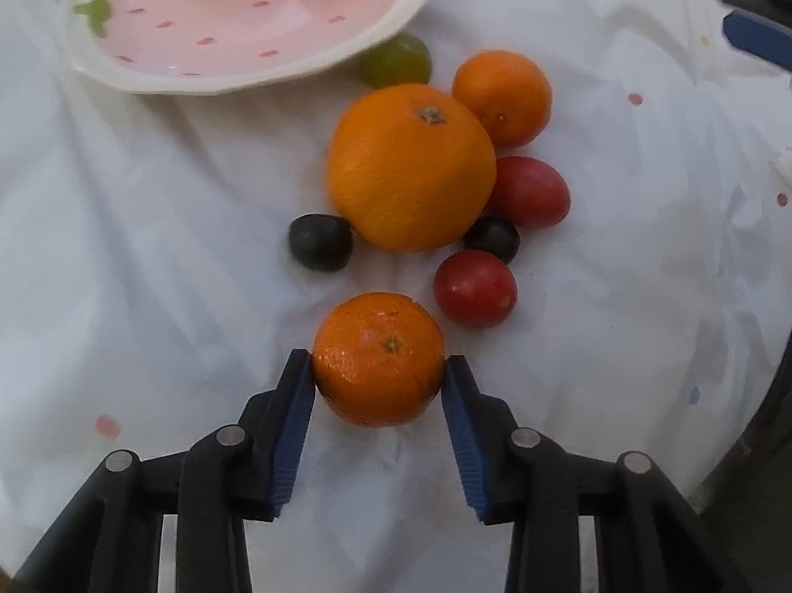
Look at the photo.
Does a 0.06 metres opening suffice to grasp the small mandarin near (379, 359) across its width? yes
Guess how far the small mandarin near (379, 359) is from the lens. 10.4 centimetres
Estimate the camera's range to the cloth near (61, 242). 11.5 centimetres
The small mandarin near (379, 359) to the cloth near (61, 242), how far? 13.2 centimetres
